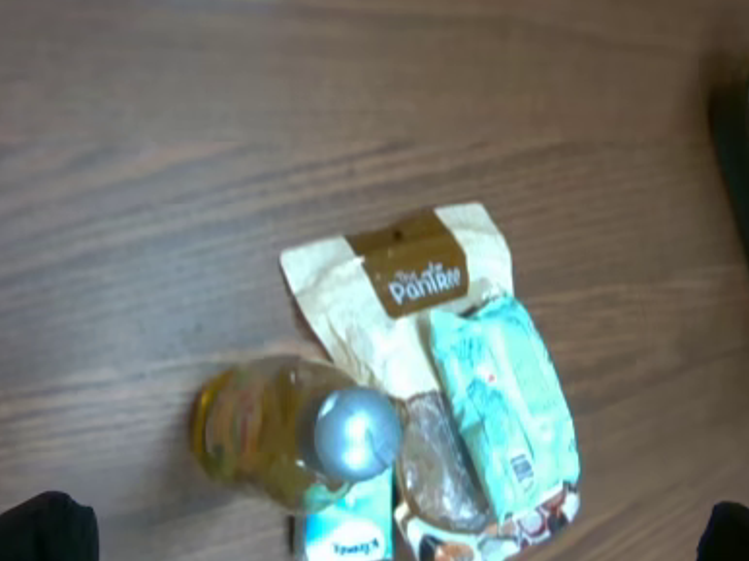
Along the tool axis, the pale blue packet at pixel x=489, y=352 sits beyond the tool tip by 25 centimeters.
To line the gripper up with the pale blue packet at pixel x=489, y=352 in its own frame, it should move 6 centimeters right and 12 centimeters down.
